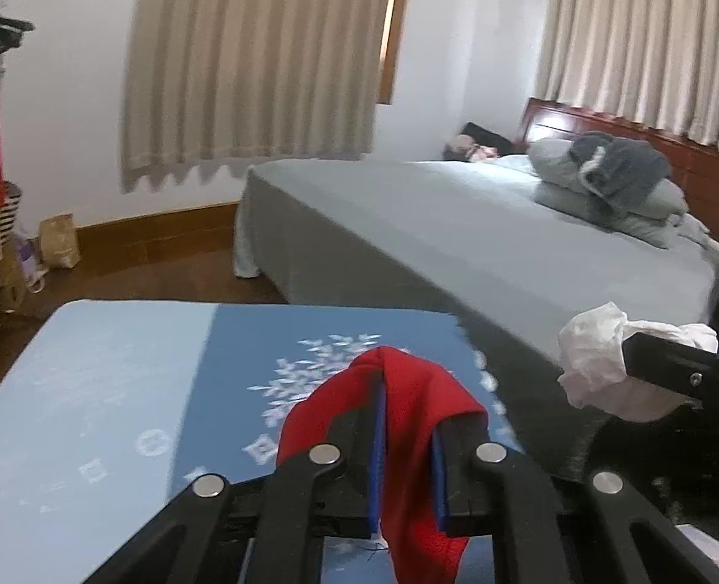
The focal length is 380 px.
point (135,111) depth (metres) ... 1.51
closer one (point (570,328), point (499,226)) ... point (570,328)
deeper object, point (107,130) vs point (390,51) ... point (390,51)
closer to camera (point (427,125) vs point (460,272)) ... point (460,272)
